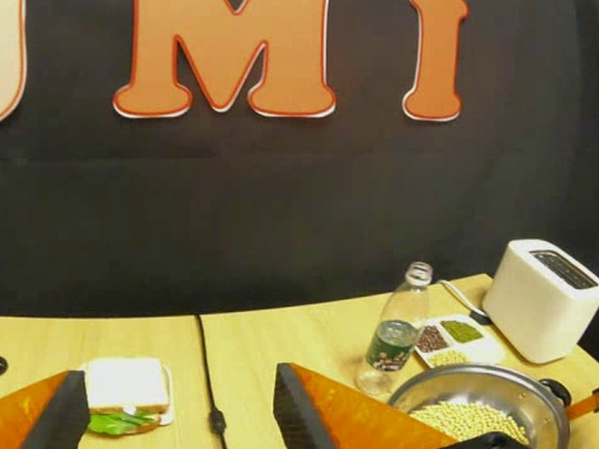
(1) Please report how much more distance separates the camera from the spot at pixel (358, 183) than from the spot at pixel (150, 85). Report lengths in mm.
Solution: about 202 millimeters
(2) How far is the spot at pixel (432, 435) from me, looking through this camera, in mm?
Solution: about 101 millimeters
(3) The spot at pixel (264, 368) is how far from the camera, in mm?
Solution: about 531 millimeters
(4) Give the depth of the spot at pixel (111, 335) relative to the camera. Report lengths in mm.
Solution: about 522 millimeters
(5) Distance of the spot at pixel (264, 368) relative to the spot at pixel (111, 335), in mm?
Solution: about 230 millimeters
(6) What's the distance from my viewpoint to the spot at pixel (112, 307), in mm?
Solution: about 642 millimeters
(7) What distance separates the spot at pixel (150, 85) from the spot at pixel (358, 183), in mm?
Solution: about 388 millimeters
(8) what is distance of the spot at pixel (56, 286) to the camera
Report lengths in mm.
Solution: about 583 millimeters
